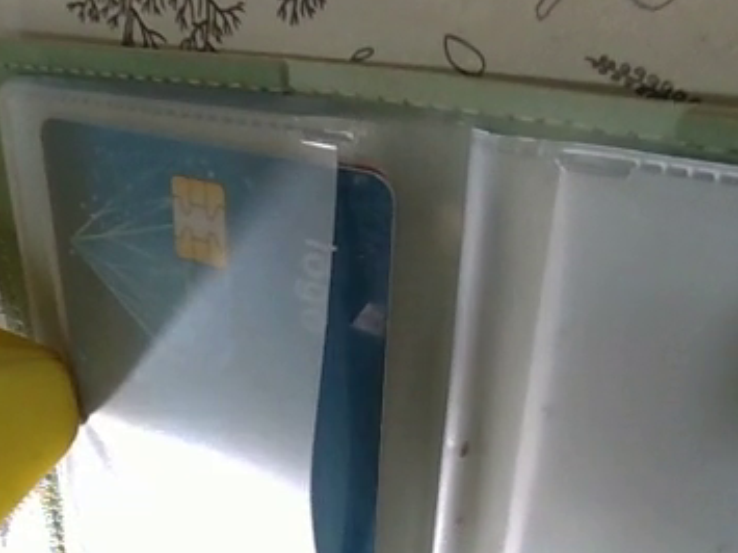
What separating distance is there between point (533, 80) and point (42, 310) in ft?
0.277

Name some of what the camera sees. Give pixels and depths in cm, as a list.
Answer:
- blue credit card [354, 412]: 9.9 cm

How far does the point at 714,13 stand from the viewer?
76 millimetres

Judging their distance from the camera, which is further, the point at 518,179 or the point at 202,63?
the point at 202,63

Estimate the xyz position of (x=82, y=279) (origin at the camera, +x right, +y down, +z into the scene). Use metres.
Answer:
(-0.042, 0.000, 0.115)

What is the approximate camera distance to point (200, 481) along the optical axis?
120 mm

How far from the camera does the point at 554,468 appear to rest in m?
0.091

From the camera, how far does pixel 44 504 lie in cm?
16.1

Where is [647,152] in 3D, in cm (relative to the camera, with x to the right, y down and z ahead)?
(2.5, -1.1, 7.7)

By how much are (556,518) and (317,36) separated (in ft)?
0.202

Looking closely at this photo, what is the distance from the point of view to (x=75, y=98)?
10.5 cm

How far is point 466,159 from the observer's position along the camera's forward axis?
8.4 cm

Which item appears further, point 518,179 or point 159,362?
point 159,362

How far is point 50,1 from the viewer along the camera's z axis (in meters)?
0.114

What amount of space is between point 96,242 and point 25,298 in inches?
1.20

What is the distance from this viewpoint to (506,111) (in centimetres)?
8.4

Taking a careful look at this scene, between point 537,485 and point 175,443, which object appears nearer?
point 537,485
